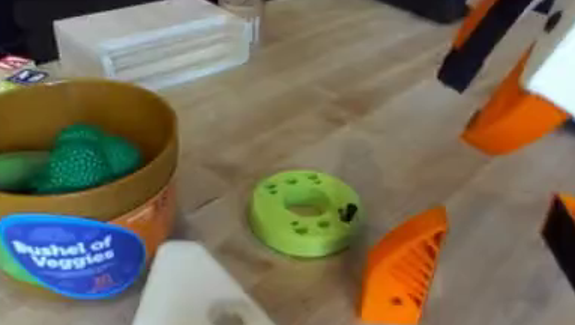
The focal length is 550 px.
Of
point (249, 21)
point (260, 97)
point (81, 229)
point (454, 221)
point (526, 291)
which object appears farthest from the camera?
point (249, 21)

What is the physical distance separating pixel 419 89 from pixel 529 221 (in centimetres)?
24.1

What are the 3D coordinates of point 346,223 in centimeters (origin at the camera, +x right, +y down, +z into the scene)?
(4.4, 4.6, 41.0)

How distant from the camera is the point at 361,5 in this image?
2.911 feet

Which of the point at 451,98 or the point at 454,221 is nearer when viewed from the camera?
the point at 454,221

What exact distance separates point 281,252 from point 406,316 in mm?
103

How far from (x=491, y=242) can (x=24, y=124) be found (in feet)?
1.19

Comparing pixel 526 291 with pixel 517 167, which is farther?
pixel 517 167

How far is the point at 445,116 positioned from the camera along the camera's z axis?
60.2 cm

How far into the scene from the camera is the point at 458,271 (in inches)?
15.88

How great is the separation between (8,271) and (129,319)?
0.259ft

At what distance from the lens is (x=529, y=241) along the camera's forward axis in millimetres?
438

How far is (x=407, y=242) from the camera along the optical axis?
317 millimetres

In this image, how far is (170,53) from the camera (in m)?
0.61

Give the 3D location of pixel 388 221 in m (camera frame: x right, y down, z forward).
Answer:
(0.083, 0.049, 0.446)

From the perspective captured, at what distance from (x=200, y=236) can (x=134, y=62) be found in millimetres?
253

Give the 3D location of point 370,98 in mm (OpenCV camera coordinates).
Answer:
(94, -72, 623)

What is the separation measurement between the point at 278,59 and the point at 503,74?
292 millimetres

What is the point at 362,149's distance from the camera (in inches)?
21.04

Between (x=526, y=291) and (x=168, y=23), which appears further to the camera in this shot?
(x=168, y=23)

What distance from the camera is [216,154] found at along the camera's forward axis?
20.06 inches

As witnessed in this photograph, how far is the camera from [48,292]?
0.36 m

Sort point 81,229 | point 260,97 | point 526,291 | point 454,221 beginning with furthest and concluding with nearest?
point 260,97
point 454,221
point 526,291
point 81,229
